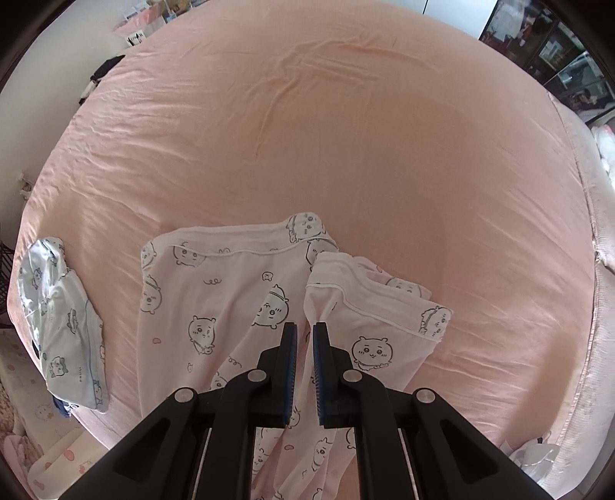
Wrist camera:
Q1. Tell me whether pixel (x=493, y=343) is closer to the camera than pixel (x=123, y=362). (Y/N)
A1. Y

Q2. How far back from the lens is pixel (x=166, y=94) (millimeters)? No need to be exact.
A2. From where the picture was taken, pixel (x=166, y=94) is about 363 millimeters away.

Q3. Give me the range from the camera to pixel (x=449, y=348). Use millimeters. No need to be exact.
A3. The depth of pixel (x=449, y=348) is 231 millimeters.

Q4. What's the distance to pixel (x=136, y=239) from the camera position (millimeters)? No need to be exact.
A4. Pixel (x=136, y=239) is at a depth of 314 millimeters.

